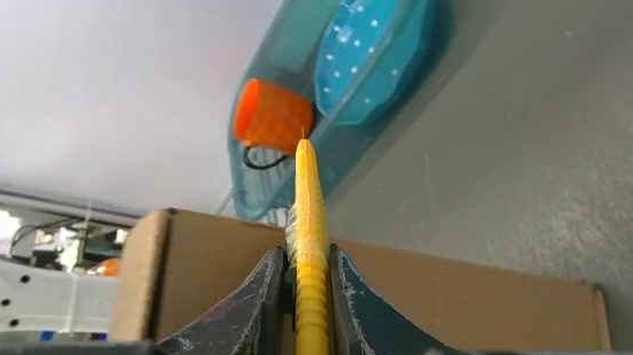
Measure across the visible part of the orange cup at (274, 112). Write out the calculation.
Real span ≈ 8.1 cm
Opposite edges: (267, 146), (281, 87)
Apparent span = sqrt((281 - 267)^2 + (146 - 87)^2) = 61 px
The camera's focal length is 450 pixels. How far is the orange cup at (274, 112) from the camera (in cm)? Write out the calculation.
Depth = focal length * real span / apparent span = 450 * 8.1 / 61 = 59.8 cm
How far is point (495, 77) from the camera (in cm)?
37.4
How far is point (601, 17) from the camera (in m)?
0.31
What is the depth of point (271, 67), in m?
0.64
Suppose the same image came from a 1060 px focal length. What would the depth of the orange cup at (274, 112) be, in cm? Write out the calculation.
Depth = focal length * real span / apparent span = 1060 * 8.1 / 61 = 140.8 cm
